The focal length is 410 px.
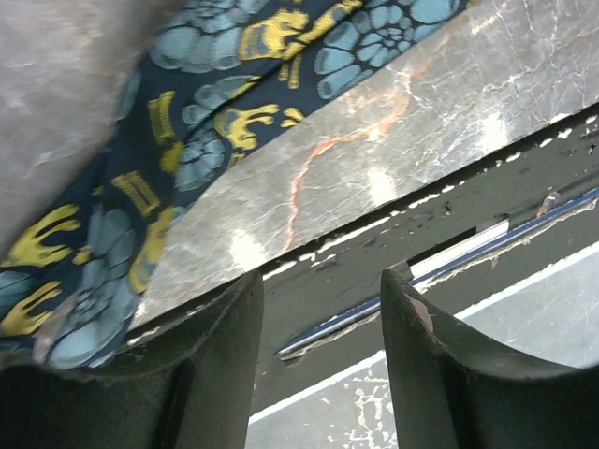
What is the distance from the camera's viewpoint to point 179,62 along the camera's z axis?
0.131 m

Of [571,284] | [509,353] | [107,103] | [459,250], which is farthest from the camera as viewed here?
[571,284]

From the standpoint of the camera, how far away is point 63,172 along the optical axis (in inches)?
6.32

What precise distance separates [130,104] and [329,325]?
0.177 m

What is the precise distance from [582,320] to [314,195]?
0.312 m

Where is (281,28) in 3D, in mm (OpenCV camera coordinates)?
(-6, -66, 137)

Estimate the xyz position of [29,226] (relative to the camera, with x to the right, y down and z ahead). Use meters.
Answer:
(-0.109, 0.001, 0.169)

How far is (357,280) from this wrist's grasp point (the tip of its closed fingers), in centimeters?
9.8

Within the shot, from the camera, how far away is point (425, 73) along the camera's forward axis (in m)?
0.175

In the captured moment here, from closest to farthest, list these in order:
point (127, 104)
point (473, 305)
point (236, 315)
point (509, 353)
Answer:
point (509, 353) → point (236, 315) → point (127, 104) → point (473, 305)

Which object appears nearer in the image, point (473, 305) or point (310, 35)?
point (310, 35)

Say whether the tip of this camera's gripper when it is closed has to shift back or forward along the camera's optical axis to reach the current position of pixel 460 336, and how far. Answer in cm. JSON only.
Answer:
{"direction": "back", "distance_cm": 6.7}

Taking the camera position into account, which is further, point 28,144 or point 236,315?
point 28,144

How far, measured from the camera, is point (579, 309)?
337 mm

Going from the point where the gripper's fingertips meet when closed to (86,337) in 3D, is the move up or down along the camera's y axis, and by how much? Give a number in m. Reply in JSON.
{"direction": "down", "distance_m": 0.020}

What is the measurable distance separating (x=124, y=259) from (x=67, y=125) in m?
0.054

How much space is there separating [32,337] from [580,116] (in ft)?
0.994

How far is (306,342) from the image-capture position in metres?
0.257

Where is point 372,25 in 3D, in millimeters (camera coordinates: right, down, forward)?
(28, -75, 151)

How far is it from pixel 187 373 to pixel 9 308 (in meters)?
0.156

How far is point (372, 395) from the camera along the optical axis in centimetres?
32.3

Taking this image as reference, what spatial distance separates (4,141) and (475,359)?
0.546ft

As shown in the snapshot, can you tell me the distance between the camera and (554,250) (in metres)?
0.274

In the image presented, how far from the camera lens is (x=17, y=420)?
36 millimetres

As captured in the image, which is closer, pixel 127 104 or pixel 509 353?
pixel 509 353

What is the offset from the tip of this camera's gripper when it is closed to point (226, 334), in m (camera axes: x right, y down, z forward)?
(-0.024, 0.006, -0.057)

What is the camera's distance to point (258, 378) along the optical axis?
26.3 cm
